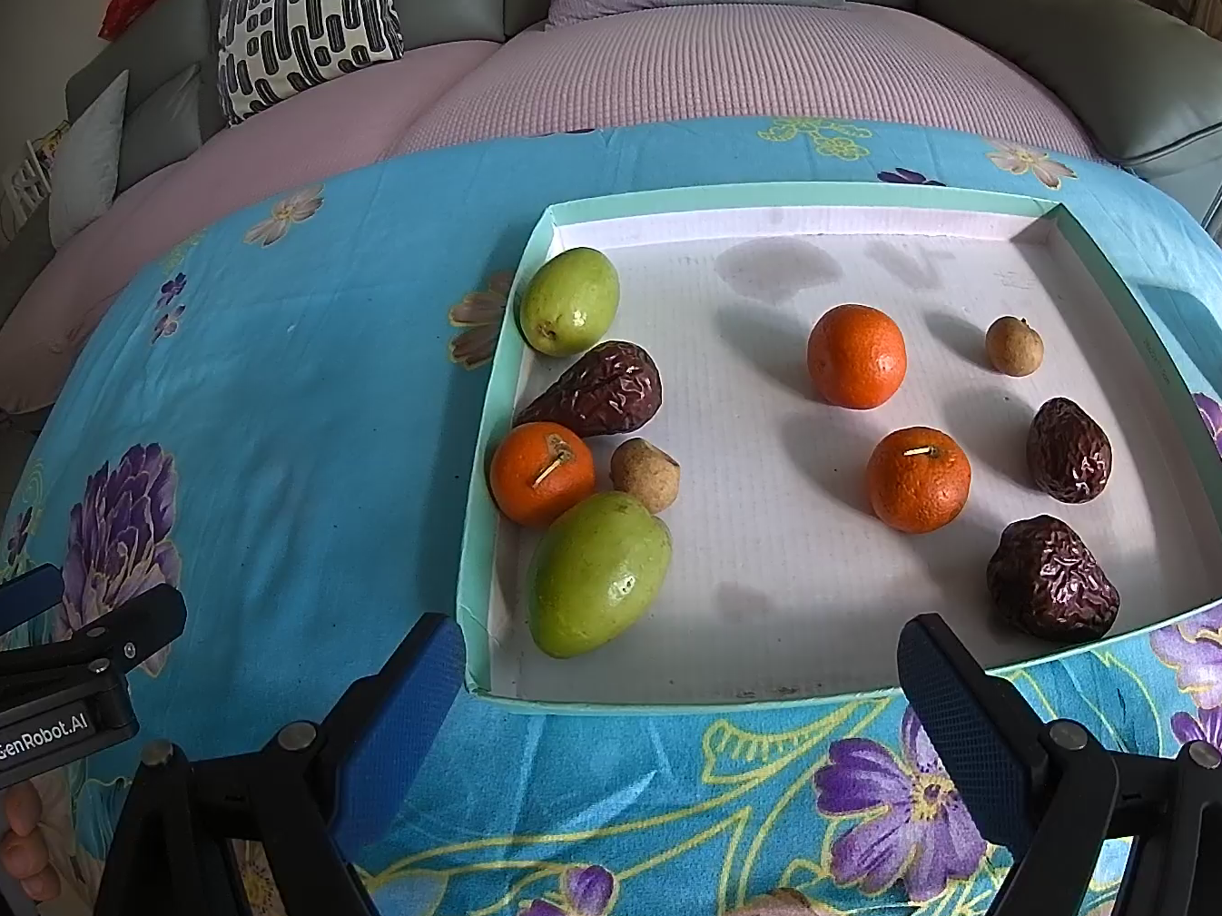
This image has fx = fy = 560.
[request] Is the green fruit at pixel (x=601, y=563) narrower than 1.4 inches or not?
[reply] no
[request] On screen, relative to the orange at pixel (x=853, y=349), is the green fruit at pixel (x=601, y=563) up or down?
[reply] down
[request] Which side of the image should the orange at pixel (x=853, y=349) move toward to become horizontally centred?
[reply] left
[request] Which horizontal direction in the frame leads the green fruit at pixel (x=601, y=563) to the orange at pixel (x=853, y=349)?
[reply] right
